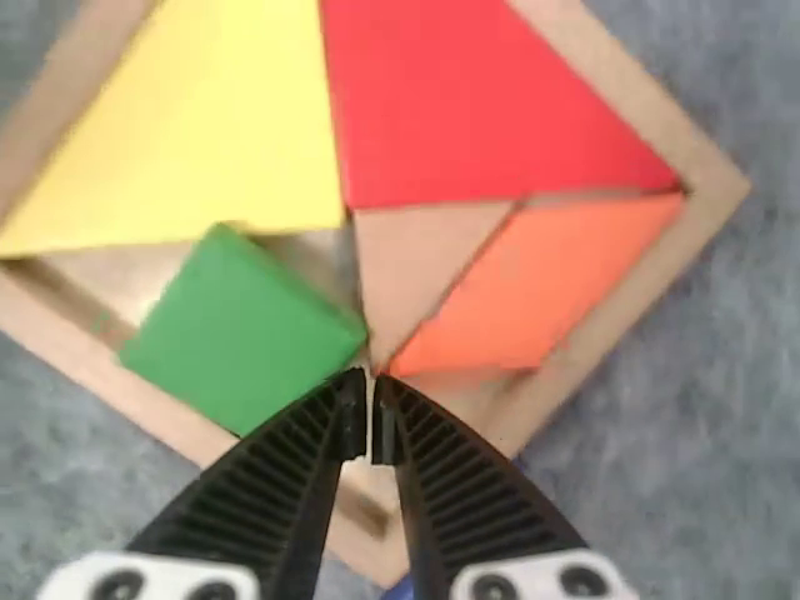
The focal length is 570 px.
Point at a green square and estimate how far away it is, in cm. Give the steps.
Pixel: (238, 338)
Opposite edges: (167, 289), (309, 388)
Apparent size = sqrt((309 - 167)**2 + (388 - 289)**2) = 173 px
Physical size ~ 3.4 cm
Distance = focal length * physical size / apparent size = 570 * 3.4 / 173 = 11.2 cm
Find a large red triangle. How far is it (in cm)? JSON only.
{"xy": [459, 106], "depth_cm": 11.2}
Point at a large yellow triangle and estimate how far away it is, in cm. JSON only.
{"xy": [206, 130], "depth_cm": 11.0}
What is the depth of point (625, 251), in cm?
12.1
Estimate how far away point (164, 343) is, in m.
0.11
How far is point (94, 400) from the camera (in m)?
0.13
